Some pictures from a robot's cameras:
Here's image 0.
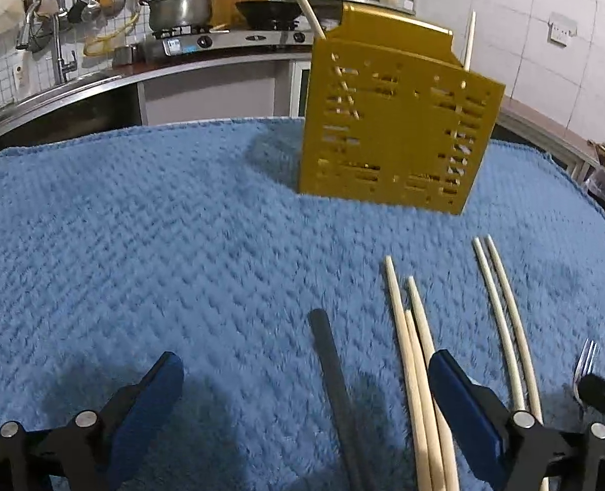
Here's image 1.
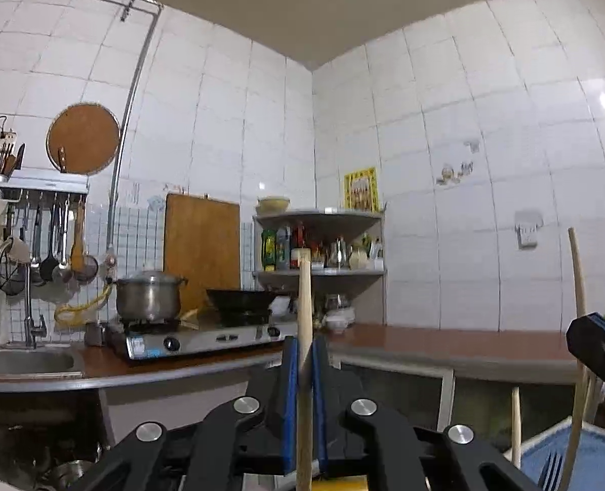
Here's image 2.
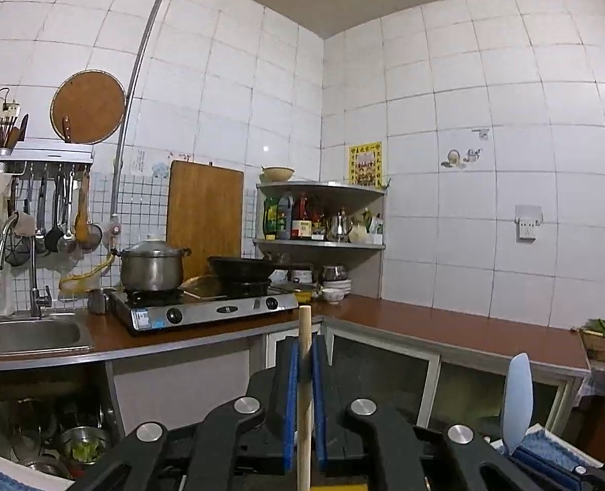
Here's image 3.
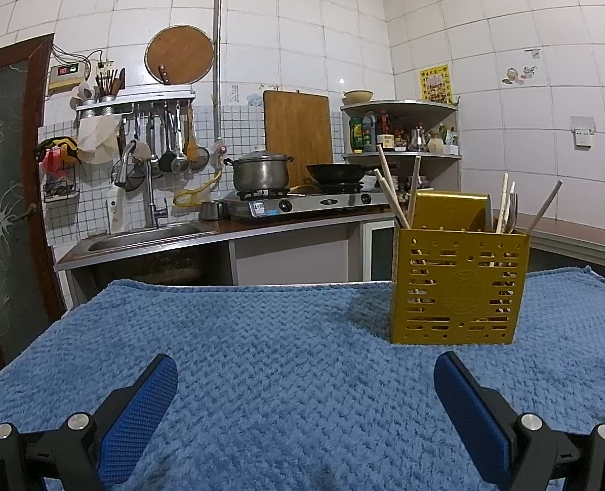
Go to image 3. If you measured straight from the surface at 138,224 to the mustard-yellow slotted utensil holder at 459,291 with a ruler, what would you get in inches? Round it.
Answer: 56 in.
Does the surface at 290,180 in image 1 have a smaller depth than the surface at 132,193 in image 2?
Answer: No.
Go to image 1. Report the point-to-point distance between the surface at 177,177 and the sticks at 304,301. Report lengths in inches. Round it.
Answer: 60 in.
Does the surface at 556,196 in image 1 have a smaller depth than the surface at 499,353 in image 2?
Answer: No.
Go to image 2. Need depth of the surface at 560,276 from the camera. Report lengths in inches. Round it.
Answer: 43 in.
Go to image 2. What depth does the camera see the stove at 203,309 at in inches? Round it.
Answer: 40 in.
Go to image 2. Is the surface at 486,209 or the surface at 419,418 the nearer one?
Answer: The surface at 419,418.
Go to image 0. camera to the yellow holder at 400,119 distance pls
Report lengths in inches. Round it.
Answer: 8 in.
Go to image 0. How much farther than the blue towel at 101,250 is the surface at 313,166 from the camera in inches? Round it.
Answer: 2 in.
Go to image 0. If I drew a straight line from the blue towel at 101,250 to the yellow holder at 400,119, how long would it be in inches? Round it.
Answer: 9 in.
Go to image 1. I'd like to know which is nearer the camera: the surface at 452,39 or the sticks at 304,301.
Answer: The sticks at 304,301.
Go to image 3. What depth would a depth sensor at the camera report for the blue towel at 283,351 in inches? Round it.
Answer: 13 in.
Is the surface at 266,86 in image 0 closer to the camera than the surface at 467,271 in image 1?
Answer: Yes.
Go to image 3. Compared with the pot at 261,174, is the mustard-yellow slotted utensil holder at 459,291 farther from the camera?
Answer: No.
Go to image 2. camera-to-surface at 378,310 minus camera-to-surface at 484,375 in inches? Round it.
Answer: 24 in.
